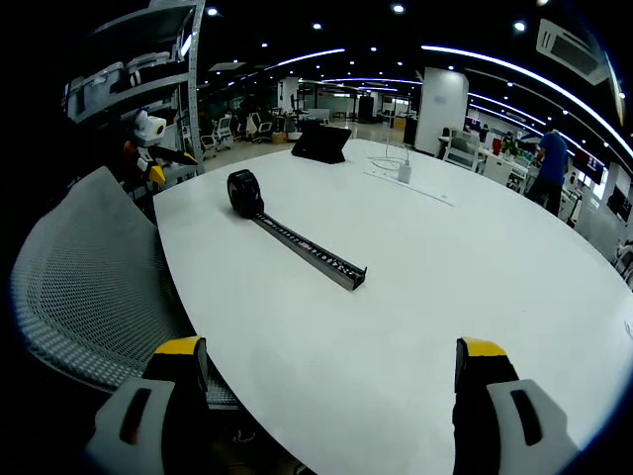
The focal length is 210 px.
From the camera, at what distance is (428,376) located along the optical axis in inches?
6.42

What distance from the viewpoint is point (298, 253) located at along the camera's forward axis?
31.1 centimetres

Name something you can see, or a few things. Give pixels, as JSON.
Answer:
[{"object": "mesh chair", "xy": [83, 287]}]

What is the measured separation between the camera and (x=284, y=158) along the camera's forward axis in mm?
761

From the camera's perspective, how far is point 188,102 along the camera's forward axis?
756 millimetres

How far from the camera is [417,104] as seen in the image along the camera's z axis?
4752 mm

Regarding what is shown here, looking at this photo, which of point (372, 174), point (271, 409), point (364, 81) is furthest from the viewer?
point (364, 81)

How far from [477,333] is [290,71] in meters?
7.650

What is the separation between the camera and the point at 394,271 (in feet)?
0.939

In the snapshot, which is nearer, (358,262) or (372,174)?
(358,262)

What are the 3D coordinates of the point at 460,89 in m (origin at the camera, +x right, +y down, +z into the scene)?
(3.565, -4.046, 3.526)

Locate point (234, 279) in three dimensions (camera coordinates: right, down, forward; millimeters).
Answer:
(-123, 50, 266)

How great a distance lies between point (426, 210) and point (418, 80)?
6.663 m

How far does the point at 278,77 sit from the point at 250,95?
111.1cm

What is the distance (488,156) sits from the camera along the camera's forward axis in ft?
7.265

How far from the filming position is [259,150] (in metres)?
3.968

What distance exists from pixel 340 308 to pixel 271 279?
0.099 metres

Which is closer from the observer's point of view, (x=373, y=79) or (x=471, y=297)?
(x=471, y=297)
